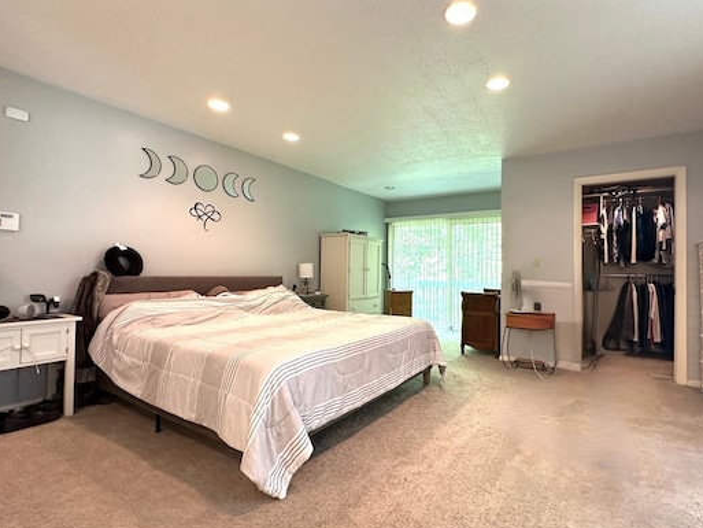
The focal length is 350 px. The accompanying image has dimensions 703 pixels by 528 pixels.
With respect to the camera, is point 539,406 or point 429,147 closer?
point 539,406

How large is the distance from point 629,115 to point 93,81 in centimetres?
455

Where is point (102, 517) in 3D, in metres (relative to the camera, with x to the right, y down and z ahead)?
(-1.10, 1.13, 1.68)

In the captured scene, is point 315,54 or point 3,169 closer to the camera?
point 315,54

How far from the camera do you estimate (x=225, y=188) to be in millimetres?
4339

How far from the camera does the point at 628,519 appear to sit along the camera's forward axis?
1.48 metres

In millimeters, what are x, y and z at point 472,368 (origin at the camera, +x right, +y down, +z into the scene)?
(1420, 1209, 3983)

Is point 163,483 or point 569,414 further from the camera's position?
point 569,414

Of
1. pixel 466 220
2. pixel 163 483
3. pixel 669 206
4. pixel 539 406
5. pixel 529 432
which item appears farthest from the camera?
pixel 466 220

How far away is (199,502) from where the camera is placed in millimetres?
1763

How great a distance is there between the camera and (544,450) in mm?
2097

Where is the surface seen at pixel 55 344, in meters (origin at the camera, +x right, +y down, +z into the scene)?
(-2.15, 0.59, 2.79)

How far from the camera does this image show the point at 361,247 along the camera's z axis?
5.72 meters

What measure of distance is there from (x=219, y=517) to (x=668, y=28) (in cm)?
348

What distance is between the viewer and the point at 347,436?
2385 millimetres

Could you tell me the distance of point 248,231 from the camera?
4.62 m

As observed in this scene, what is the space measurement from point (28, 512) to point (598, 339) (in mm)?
5783

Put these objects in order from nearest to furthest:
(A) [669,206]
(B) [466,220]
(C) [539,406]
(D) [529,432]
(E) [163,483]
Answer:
(E) [163,483] < (D) [529,432] < (C) [539,406] < (A) [669,206] < (B) [466,220]

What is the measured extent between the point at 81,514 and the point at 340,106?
3099 millimetres

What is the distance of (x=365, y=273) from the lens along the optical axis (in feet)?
19.1

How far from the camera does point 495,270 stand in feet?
20.3

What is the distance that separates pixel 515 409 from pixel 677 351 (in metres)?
2.07

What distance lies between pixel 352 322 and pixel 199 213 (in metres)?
2.21
